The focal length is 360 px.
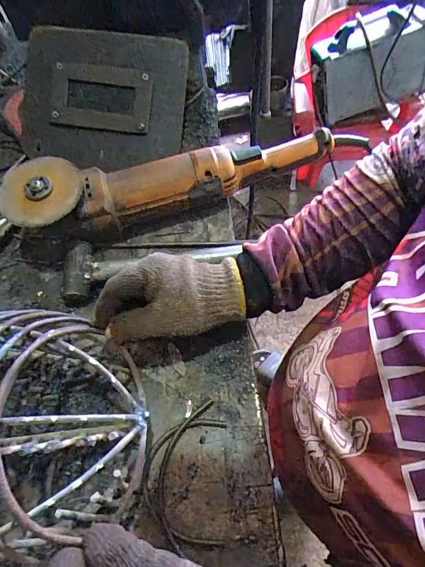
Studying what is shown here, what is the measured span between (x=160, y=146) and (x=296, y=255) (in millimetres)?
278

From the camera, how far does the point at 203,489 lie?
333mm

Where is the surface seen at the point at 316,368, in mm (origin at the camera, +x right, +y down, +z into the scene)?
(80, 66, 279)

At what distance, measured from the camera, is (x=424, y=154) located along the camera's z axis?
0.275m

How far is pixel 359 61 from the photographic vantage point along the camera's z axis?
1281 mm

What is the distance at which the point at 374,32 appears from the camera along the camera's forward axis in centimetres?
124.2

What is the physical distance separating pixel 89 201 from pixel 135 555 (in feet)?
1.066

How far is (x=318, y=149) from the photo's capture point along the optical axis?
1.453 ft

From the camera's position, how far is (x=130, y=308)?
1.093 ft

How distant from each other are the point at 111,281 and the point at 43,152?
0.980ft

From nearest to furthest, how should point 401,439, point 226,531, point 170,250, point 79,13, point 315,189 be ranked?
point 401,439
point 226,531
point 170,250
point 79,13
point 315,189

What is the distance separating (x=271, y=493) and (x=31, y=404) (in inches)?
10.13

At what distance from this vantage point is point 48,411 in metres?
0.379

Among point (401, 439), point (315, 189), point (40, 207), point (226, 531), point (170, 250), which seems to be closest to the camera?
point (401, 439)

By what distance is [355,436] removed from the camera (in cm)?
23.2

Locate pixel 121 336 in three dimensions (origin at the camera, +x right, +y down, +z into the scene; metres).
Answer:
(-0.083, 0.048, 0.331)

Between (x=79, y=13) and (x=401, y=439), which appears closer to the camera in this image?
(x=401, y=439)

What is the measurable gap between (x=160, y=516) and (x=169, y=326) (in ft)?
0.561

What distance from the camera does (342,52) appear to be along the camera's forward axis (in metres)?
1.245

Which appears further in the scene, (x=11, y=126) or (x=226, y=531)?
(x=11, y=126)

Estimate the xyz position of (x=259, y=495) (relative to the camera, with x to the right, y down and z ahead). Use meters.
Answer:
(0.042, 0.191, 0.325)

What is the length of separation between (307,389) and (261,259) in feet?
0.393
